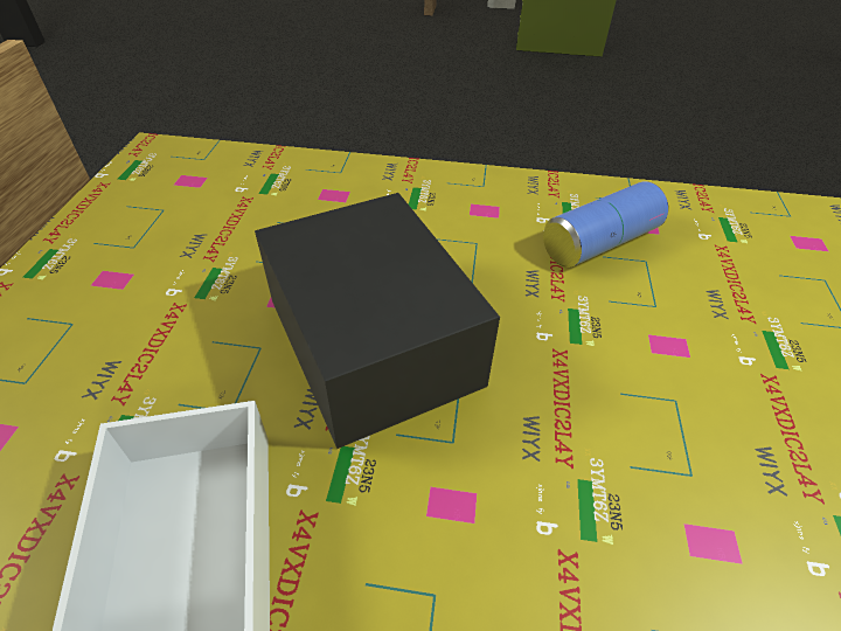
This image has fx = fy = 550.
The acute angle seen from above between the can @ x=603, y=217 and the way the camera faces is 57°.
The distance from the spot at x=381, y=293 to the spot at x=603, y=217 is 0.261 m.
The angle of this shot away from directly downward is 44°.
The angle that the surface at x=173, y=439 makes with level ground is 90°.
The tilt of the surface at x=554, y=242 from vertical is 0°.
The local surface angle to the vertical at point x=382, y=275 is 90°.
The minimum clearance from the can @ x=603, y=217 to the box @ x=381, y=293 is 0.142 m.
